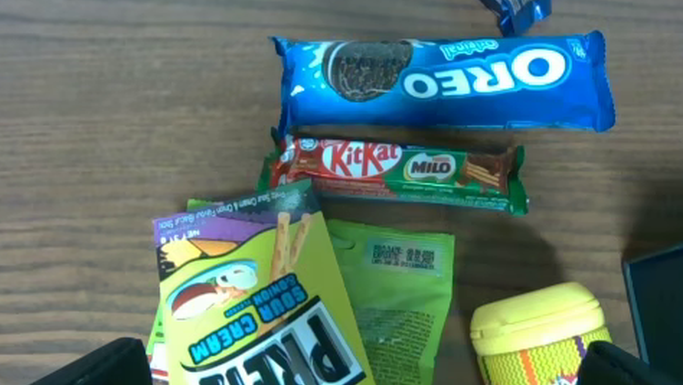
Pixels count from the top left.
Input: Please identify which of the spot at (407,193) and the spot at (568,28) is nearest the camera.
a: the spot at (568,28)
b: the spot at (407,193)
Output: b
Input: Is the spot at (652,18) or is the spot at (672,303) the farther one from the camera?
a: the spot at (652,18)
b: the spot at (672,303)
Output: a
Input: distance the spot at (407,193) and the spot at (677,166)
a: 1.571 m
b: 0.734 m
c: 0.160 m
d: 0.343 m
Output: c
Input: Find the depth of the spot at (369,270).
a: 0.113 m
b: 0.238 m
Output: b
Input: Give me the range from the camera to the spot at (677,166).
a: 0.375 m
b: 0.259 m
Output: b
